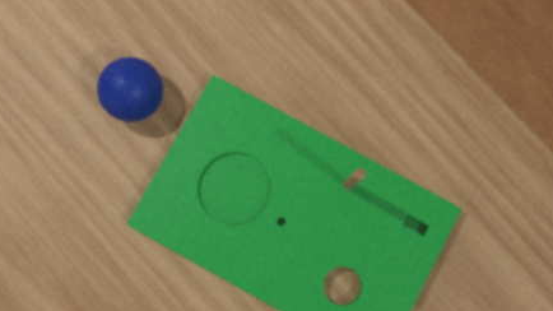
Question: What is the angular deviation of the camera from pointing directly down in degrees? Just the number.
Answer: 7

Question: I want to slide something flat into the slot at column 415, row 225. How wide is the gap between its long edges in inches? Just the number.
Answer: 0.3

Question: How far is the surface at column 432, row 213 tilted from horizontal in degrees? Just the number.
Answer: 0

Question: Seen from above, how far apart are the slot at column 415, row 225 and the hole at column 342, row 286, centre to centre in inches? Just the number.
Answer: 2.3

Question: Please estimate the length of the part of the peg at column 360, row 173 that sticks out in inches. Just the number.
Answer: 2.6

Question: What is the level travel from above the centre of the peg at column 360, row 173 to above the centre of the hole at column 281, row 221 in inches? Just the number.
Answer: 1.8

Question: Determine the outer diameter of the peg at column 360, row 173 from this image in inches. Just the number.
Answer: 0.2

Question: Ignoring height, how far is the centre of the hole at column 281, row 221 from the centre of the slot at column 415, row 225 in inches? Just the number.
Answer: 3.2

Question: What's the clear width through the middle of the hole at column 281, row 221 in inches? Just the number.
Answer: 0.2

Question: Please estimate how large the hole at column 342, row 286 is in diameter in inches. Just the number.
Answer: 0.9

